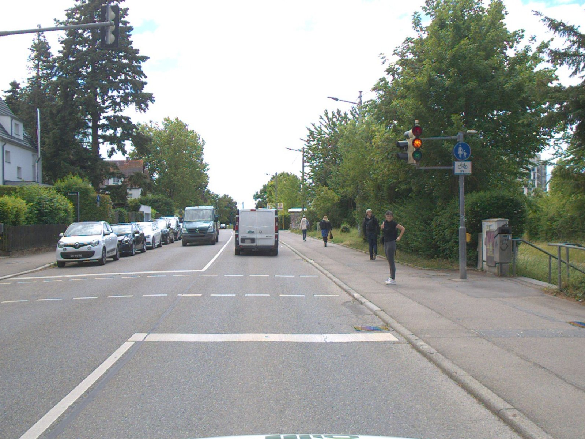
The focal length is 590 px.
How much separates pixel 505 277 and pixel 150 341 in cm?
991

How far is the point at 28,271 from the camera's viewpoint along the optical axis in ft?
61.9

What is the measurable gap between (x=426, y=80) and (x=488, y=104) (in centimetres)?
207

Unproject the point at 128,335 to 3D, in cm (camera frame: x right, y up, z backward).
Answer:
(-218, -146, -781)

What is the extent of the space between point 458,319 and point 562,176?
5410 mm

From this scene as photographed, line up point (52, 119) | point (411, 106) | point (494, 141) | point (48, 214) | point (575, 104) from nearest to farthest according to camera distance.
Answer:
point (575, 104), point (411, 106), point (494, 141), point (48, 214), point (52, 119)

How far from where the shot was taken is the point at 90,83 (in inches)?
1956

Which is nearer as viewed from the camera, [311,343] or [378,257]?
[311,343]

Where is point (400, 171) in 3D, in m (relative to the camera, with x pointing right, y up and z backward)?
(3.91, 1.68, -21.54)

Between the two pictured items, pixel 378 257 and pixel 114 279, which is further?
pixel 378 257

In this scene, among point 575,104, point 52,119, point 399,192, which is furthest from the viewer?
point 52,119

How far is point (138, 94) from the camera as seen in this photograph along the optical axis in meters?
54.1

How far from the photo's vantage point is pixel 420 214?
21275 mm

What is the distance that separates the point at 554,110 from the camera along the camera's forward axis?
12.2 m

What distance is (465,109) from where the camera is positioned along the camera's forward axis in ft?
61.2

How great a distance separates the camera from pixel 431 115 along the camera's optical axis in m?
19.3

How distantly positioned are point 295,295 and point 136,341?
5.02 m

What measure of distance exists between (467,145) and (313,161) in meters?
48.2

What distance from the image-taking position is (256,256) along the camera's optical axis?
80.2 ft

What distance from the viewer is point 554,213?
62.7 metres

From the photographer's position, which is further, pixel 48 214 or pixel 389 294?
pixel 48 214

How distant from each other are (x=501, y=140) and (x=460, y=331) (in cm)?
1166

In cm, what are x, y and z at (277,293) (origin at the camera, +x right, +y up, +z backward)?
(-30, -147, -1230)
